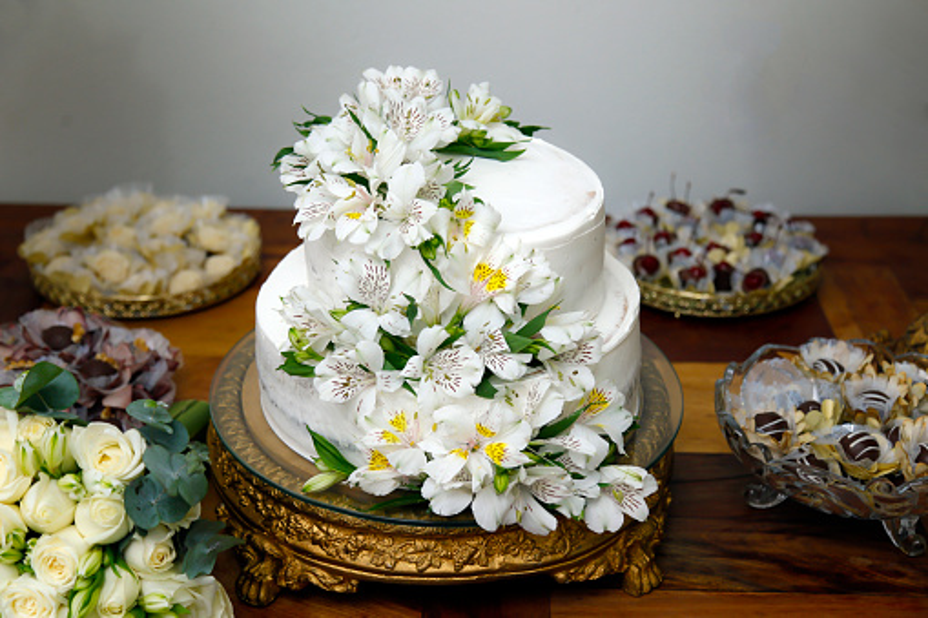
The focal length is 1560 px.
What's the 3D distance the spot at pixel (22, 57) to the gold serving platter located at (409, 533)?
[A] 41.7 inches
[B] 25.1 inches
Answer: A
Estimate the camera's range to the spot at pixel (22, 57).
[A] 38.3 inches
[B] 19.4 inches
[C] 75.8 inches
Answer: C
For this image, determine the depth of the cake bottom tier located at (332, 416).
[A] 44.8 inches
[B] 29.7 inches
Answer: A
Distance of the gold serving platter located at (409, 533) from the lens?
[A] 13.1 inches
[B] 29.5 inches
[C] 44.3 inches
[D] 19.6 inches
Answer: C
